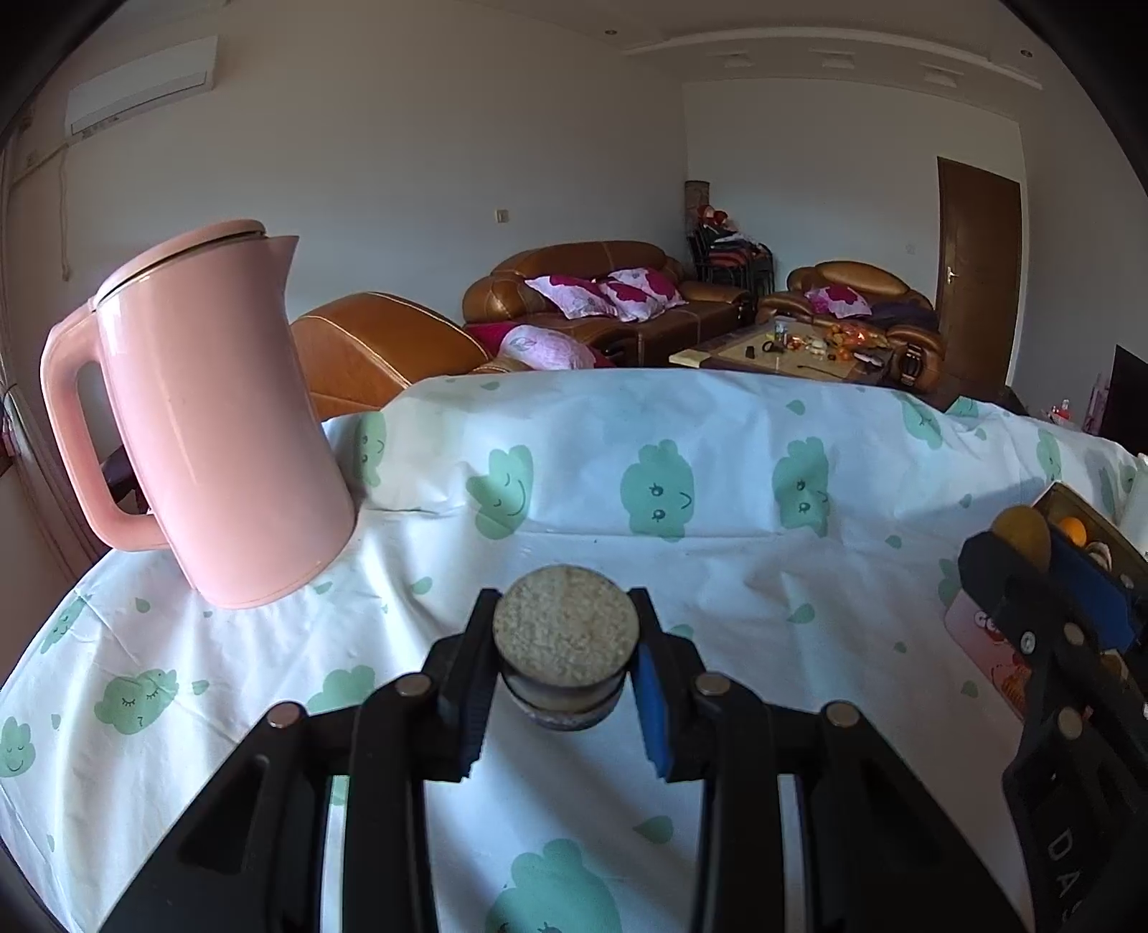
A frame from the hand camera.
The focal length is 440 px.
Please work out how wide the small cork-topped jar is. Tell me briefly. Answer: Probably around 3.0 centimeters.
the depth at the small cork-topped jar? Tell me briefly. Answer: I'd say 9.5 centimeters.
